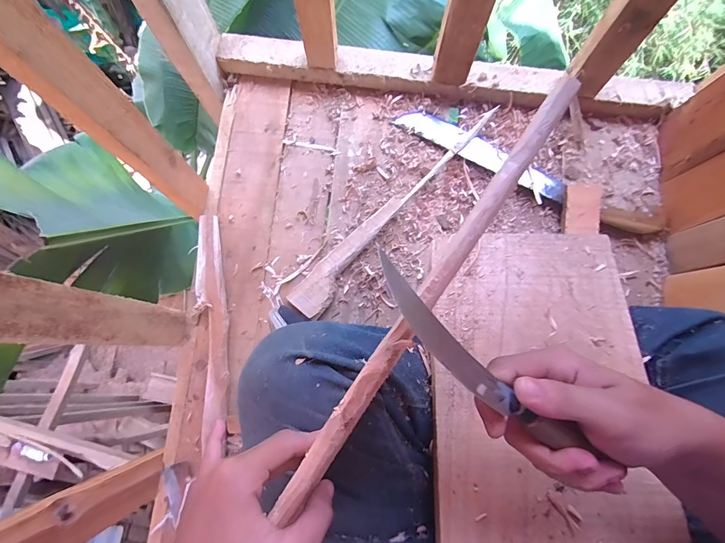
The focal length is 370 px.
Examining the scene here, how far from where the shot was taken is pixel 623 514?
0.312m

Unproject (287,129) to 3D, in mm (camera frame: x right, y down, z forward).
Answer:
(-122, -230, 608)

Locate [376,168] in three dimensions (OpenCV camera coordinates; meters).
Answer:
(0.023, -0.164, 0.599)

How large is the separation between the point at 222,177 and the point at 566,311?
51.5 centimetres

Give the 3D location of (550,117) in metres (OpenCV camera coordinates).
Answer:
(0.103, -0.085, 0.206)

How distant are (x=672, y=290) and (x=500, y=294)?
318 mm

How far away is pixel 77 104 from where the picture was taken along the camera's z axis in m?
0.329

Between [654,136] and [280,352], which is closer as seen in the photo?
[280,352]

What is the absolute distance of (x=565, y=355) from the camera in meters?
0.228

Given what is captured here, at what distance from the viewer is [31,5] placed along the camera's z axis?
0.277m

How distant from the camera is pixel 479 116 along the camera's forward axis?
605 mm

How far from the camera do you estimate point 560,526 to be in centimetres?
31.1

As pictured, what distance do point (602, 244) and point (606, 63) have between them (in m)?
0.286

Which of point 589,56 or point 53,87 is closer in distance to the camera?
point 53,87

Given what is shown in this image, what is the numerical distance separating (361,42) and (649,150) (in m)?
0.837

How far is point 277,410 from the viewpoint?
0.323 m

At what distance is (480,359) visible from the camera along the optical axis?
36.9cm

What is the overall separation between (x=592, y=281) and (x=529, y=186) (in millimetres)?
226

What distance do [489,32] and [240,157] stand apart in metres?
1.861

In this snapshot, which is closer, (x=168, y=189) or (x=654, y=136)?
(x=168, y=189)

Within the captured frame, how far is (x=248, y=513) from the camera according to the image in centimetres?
20.8

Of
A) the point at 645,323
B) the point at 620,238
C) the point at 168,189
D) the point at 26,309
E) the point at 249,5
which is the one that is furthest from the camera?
the point at 249,5

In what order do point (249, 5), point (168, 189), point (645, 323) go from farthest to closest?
point (249, 5) → point (168, 189) → point (645, 323)
